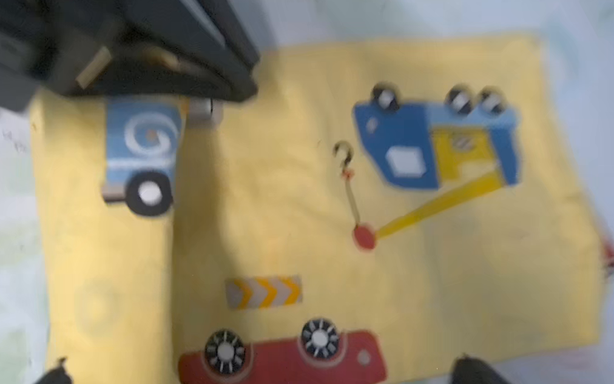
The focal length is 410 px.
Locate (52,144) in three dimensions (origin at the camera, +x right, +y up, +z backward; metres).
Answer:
(-0.102, 0.017, -0.150)

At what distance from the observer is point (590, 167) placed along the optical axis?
307mm

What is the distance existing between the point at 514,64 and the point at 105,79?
0.910 ft

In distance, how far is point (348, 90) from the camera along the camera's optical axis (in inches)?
10.06

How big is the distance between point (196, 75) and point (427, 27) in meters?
0.191

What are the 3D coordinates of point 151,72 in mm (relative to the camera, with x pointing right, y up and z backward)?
(-63, 45, -155)

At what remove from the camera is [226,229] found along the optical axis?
215mm

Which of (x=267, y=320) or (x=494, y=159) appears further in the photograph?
(x=494, y=159)

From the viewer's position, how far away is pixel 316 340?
0.220 metres

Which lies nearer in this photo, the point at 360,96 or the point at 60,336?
the point at 60,336

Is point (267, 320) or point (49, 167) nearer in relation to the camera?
point (49, 167)

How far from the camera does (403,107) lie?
0.871 ft

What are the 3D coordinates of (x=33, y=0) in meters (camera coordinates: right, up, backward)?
(-0.079, 0.051, -0.104)

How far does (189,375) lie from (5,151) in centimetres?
14.0

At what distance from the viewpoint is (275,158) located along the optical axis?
0.761 ft

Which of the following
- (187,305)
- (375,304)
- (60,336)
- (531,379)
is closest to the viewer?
(60,336)

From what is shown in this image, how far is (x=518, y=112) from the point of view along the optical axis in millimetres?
294

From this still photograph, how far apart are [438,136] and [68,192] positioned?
0.214 m

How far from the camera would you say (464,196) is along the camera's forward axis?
0.870 ft

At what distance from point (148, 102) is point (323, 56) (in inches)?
5.07

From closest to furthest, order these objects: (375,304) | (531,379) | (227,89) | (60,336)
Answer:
(60,336) → (227,89) → (375,304) → (531,379)

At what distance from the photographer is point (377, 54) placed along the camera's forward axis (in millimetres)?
270

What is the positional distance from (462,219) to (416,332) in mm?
68
